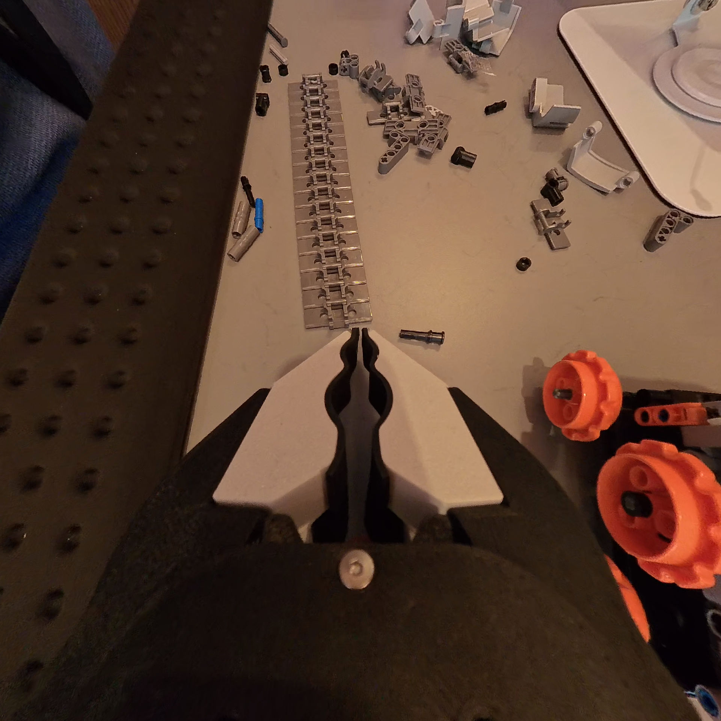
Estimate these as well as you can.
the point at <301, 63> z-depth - 24cm.
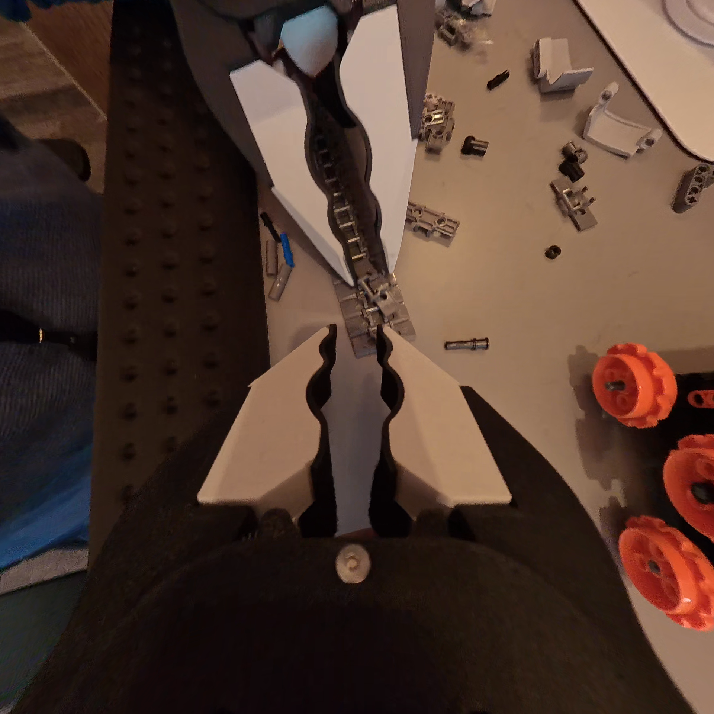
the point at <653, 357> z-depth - 13cm.
